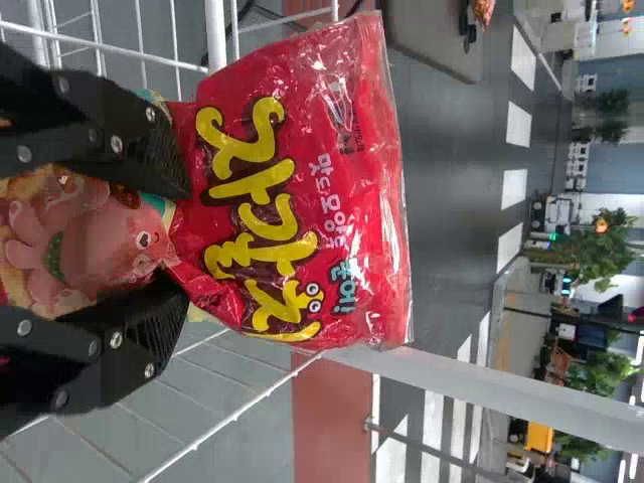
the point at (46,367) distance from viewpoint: 10.8 cm
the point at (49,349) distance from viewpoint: 10.1 cm
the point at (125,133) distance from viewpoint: 13.4 cm
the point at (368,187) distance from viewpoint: 17.5 cm
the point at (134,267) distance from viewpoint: 15.7 cm
